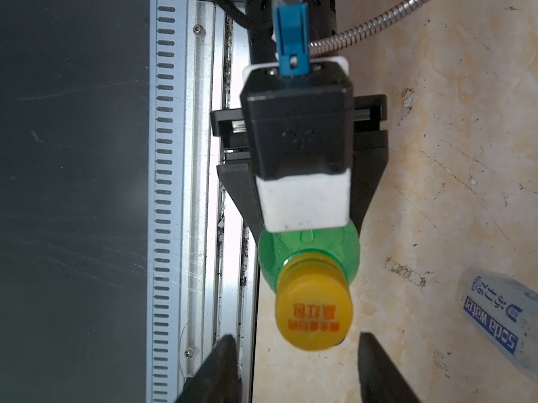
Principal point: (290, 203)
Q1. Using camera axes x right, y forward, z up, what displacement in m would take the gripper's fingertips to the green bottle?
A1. (0.004, 0.008, 0.029)

